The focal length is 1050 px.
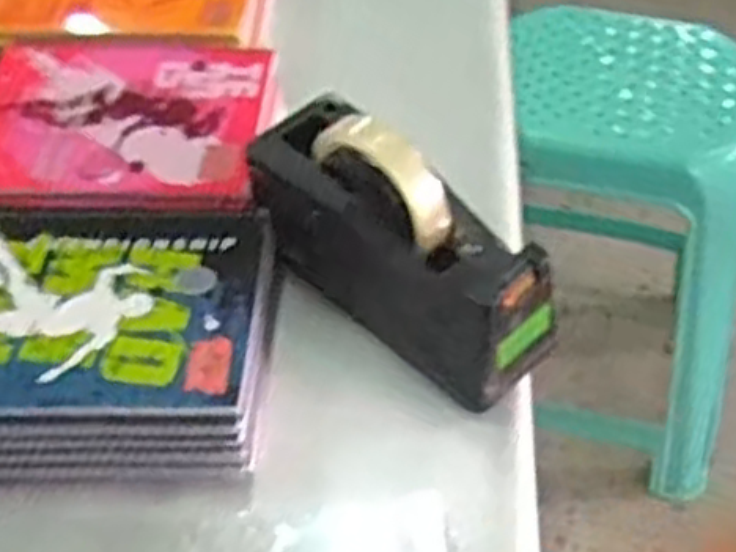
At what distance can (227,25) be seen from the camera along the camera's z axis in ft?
2.48

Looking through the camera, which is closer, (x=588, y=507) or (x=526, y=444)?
(x=526, y=444)

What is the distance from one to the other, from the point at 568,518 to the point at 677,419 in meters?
0.19

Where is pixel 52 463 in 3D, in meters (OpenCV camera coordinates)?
(-0.167, 0.099, 0.579)

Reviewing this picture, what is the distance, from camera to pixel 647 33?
3.800 feet

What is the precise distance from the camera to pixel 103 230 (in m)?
0.65

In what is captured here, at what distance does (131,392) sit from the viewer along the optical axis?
568 mm

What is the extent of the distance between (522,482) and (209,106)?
1.059 feet

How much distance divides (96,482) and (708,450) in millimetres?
968

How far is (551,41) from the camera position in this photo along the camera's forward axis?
1156 mm

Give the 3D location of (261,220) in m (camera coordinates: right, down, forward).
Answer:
(-0.064, -0.033, 0.639)

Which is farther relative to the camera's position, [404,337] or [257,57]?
[257,57]

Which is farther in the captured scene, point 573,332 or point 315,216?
point 573,332

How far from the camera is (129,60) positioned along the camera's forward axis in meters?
0.74

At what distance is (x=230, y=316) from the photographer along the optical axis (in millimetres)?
600

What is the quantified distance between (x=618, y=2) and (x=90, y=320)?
5.648ft

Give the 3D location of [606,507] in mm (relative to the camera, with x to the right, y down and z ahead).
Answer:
(310, 299, 1372)

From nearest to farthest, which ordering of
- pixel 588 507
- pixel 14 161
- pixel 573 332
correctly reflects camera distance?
pixel 14 161 → pixel 588 507 → pixel 573 332

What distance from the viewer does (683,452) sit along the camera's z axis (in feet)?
4.41

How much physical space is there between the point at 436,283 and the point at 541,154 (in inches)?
20.64

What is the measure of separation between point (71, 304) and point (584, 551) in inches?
36.36

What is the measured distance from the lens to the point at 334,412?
61.3cm

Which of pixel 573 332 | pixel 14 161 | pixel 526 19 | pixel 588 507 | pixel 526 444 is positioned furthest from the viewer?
pixel 573 332
